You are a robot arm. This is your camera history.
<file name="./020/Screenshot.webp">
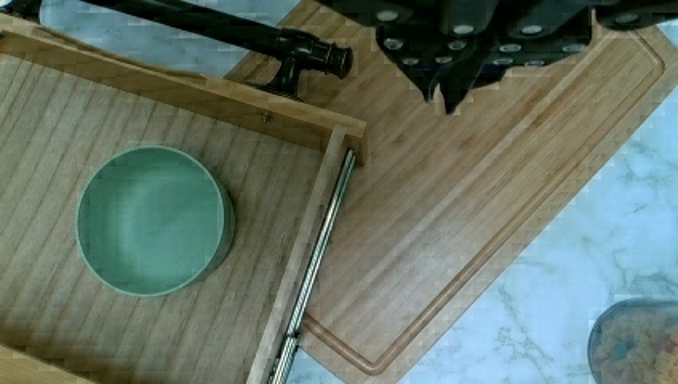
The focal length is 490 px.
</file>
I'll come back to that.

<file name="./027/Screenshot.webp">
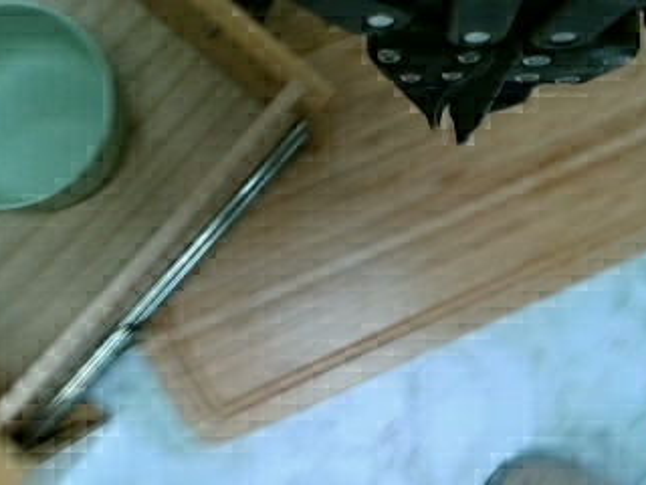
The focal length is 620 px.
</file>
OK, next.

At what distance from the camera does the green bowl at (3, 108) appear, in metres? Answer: roughly 0.378 m
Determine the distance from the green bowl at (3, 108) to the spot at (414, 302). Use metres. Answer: roughly 0.278 m
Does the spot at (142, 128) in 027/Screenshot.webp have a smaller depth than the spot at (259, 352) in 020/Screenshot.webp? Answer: no
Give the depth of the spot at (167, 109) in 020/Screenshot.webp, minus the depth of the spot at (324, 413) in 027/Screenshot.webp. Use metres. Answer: 0.057 m
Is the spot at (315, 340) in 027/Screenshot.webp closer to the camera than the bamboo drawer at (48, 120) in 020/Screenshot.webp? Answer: yes
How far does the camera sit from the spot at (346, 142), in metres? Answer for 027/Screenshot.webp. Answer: roughly 0.404 m
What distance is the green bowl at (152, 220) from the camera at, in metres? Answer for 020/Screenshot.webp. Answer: roughly 0.414 m
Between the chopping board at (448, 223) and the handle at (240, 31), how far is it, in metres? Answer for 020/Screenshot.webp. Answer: roughly 0.228 m
